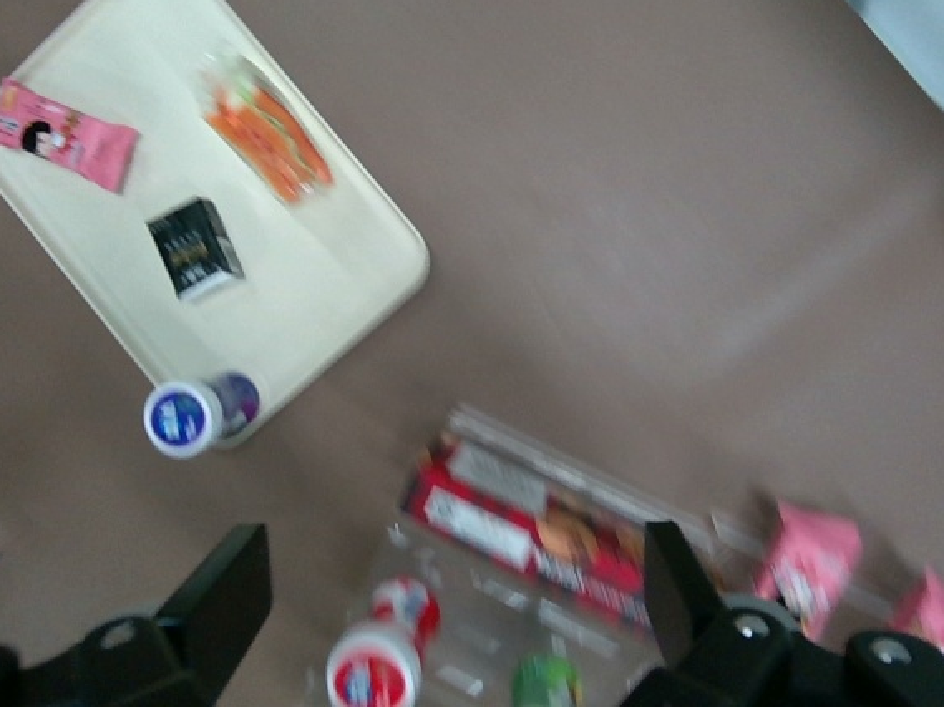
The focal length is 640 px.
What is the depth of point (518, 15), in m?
0.529
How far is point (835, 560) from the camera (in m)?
0.454
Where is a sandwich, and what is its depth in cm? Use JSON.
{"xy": [264, 135], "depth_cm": 55.1}
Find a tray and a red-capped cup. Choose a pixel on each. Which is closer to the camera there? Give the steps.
Tray: pixel (306, 276), depth ≈ 55.1 cm
Red-capped cup: pixel (372, 677), depth ≈ 37.9 cm
Compare the depths: 37.9 < 55.1
Closer: red-capped cup
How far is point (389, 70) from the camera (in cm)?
54.1
